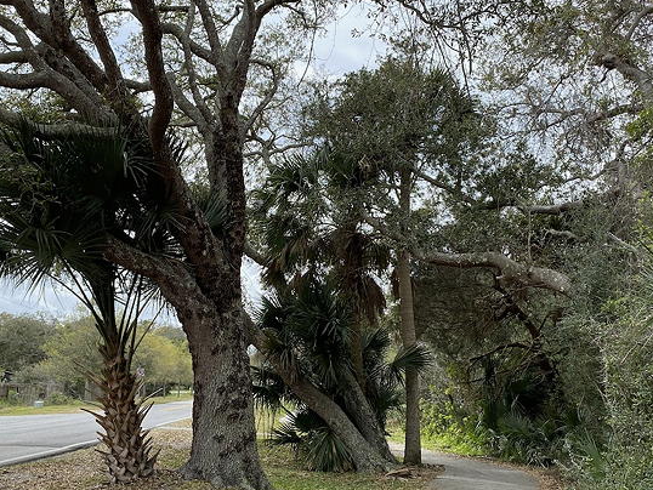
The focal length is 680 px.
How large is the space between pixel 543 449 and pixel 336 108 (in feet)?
29.2

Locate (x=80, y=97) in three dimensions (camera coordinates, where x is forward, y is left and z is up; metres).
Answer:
(8.91, 3.24, 1.94)

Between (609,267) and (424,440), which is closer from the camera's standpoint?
(609,267)

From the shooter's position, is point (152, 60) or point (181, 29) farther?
point (181, 29)

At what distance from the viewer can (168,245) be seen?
29.0 ft

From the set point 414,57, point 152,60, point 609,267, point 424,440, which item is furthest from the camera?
point 424,440

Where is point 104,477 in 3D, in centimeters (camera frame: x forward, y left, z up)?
(948, 322, -338)

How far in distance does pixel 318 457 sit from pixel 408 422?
2.41 meters

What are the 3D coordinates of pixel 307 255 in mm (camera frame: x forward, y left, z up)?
(13683, 385, -215)

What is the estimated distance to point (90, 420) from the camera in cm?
2476

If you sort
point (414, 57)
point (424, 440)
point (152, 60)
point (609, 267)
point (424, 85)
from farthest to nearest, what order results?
point (424, 440)
point (424, 85)
point (609, 267)
point (414, 57)
point (152, 60)

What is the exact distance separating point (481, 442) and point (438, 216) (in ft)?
24.0

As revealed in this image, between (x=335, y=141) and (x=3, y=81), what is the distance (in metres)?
6.23

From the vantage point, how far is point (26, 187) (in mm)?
6942

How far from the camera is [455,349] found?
1810cm

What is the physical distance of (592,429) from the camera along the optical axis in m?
11.5

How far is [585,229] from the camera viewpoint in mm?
12532

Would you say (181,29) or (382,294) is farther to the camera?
(382,294)

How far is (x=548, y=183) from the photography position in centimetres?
1408

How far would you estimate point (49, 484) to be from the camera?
357 inches

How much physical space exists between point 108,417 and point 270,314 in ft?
17.1

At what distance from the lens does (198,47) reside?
1103 centimetres

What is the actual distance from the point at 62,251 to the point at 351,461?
769 cm
